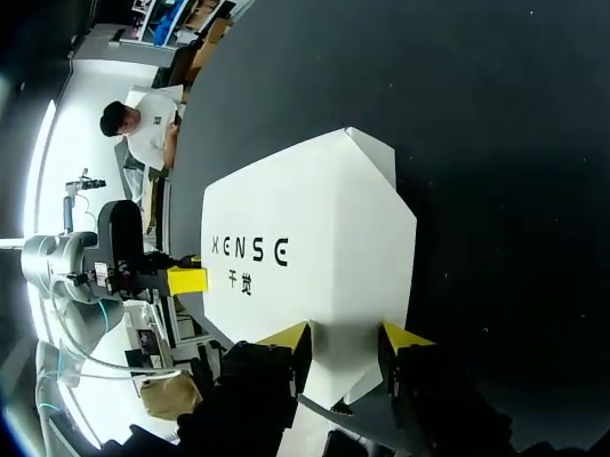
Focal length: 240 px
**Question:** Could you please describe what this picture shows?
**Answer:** A gripper with yellow-tipped fingers holds a white box marked "XENSE" over a dark surface, while another robot arm touches its side and a person in a white shirt is in the background.

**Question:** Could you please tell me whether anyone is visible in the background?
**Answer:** Yes, there is a person in the background.

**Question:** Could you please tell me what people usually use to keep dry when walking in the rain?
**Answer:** An umbrella or a raincoat.

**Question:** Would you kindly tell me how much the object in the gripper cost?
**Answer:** Sorry, the photo can't show its price.

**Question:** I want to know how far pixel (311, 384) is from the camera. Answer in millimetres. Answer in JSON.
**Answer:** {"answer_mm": 111}

